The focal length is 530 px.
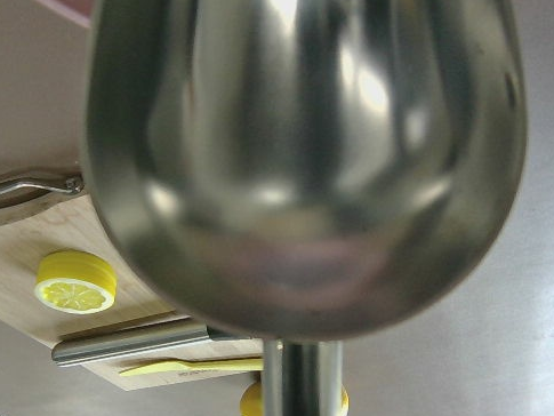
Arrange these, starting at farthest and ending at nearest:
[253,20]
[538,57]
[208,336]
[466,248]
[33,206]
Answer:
1. [208,336]
2. [33,206]
3. [538,57]
4. [466,248]
5. [253,20]

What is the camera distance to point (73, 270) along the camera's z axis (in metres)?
0.38

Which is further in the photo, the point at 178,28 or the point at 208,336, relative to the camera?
the point at 208,336

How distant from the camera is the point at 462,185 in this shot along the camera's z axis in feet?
0.35

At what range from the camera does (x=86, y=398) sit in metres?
0.68

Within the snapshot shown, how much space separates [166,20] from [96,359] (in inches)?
18.01

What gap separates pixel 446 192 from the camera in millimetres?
103

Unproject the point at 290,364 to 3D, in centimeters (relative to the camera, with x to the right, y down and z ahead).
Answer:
(0.3, 3.0, 10.2)

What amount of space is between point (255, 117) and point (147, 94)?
0.80 inches

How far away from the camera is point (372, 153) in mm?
94

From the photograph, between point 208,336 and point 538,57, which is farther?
point 208,336

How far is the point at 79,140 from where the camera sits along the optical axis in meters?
0.32

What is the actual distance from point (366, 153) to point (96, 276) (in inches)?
13.24

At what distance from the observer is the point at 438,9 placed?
0.10 meters

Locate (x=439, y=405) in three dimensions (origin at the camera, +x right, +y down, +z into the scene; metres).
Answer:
(0.226, 0.275, 0.739)

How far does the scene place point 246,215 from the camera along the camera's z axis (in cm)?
9.2

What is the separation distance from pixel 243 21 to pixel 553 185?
13.82 inches

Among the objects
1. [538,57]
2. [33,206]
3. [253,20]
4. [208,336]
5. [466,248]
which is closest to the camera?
[253,20]

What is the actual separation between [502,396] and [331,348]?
720mm

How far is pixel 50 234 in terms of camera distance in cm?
37.0

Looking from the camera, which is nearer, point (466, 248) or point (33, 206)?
point (466, 248)

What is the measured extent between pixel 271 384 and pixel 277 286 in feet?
0.07

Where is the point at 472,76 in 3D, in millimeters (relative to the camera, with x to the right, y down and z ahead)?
(37, -25, 103)
